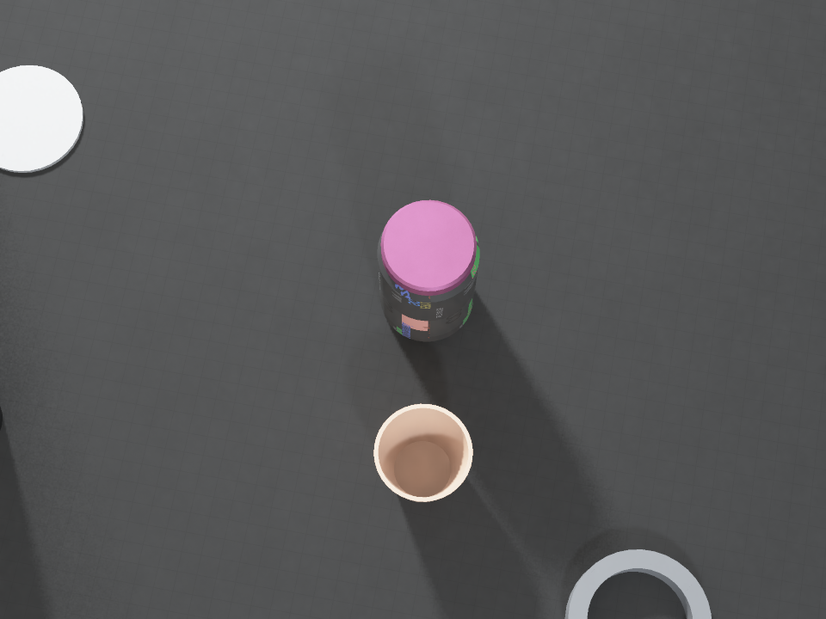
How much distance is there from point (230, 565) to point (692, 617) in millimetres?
339

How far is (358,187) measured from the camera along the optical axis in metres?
1.178

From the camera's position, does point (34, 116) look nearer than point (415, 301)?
No

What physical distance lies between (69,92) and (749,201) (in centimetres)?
55.2

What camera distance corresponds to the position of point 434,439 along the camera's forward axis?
1.111 m

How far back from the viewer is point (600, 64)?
1.208 metres

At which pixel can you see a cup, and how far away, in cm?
(422, 452), 111.7 cm

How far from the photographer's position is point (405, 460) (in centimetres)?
111.5

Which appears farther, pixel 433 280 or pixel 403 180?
pixel 403 180

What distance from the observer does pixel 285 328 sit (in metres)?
1.147

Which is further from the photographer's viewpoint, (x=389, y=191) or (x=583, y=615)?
(x=389, y=191)

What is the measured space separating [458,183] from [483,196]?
0.076ft

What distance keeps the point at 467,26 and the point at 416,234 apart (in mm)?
267

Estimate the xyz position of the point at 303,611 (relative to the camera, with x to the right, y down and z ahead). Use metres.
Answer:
(-0.081, 0.222, 1.089)

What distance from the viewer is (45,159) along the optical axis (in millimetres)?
1180

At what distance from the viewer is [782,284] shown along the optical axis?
3.796 ft

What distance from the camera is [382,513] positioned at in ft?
3.636

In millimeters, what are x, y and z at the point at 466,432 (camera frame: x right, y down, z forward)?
(38, 87, 1048)
